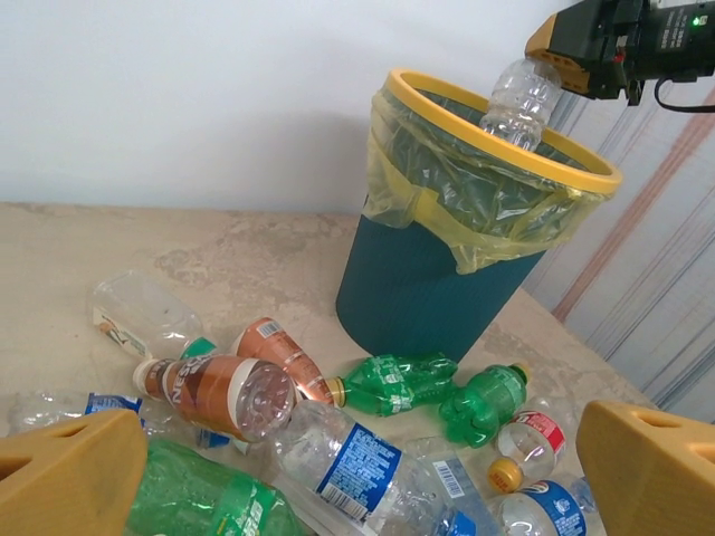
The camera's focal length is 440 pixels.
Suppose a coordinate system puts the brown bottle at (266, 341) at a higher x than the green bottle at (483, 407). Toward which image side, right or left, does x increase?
Left

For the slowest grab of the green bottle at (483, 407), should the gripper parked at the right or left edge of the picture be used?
Left

